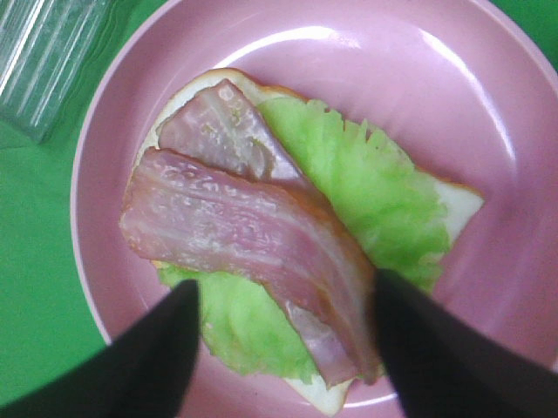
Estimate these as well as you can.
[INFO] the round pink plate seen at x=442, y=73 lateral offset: Right 2.6 in.
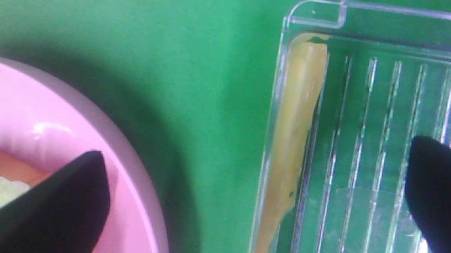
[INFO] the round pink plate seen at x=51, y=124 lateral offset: Left 4.2 in.
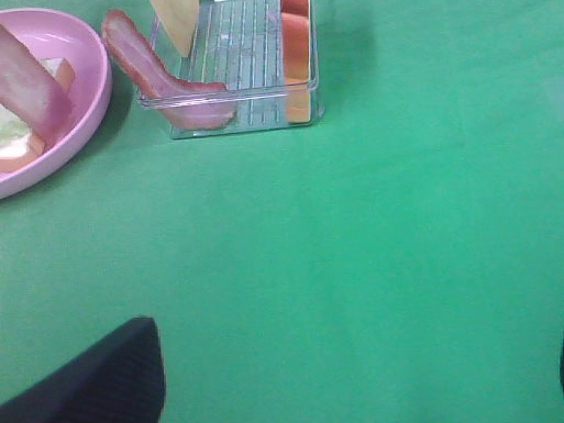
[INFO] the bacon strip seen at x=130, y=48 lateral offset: Left 5.9 in.
